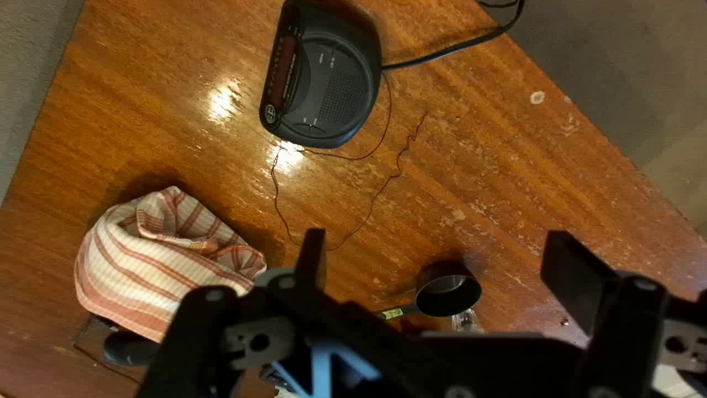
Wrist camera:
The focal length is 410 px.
If you stretched a string from the point at x=104, y=98 straight to the point at x=42, y=259, how long would it be in inches? Number only.
11

So how far away from us is the point at x=461, y=139 in this picture in inches? Number only.
19

Checking: how far is the point at x=104, y=98 from my camera right now in inches? Number only.
17

How much distance lies between the point at x=125, y=245 and the point at x=461, y=139, point to point in inches? Number only.
16

Which is farther from the spot the photo was taken from, the point at x=259, y=359 or the point at x=125, y=245?
point at x=125, y=245

What depth does the camera see the point at x=633, y=62 at in inches? Number only.
44

